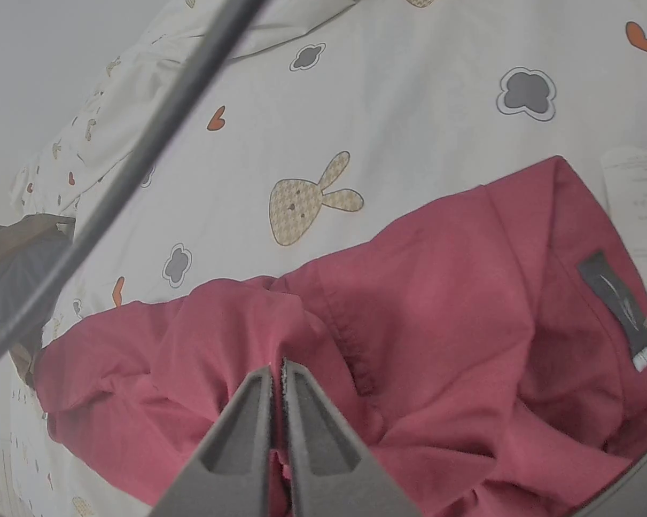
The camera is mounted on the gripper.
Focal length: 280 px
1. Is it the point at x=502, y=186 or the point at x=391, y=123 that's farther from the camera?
the point at x=391, y=123
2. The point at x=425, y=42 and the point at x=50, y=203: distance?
about 118.6 cm
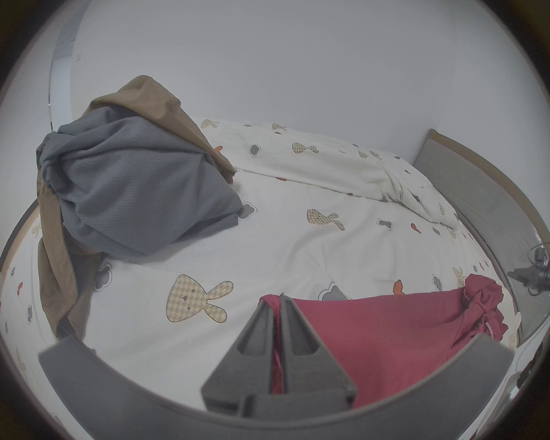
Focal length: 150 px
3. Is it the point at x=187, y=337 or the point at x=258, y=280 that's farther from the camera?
the point at x=258, y=280
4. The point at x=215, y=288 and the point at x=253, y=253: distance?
about 7.3 cm
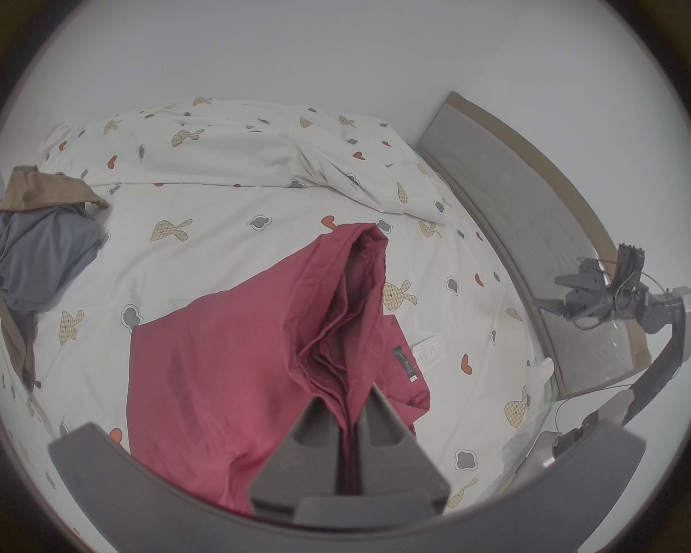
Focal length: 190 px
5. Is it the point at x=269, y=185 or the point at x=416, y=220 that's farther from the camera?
the point at x=416, y=220
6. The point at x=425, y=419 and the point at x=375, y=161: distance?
about 63.3 cm
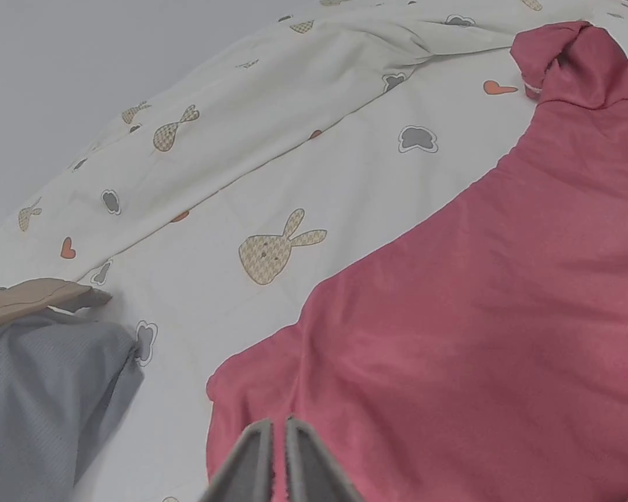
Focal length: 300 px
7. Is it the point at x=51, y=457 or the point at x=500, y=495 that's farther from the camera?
the point at x=51, y=457
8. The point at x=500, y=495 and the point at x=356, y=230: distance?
about 20.2 cm
